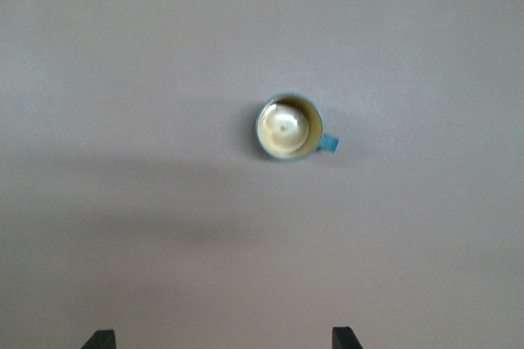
estimated width of the cup	0.09 metres.
camera range to the cup	0.53 metres.
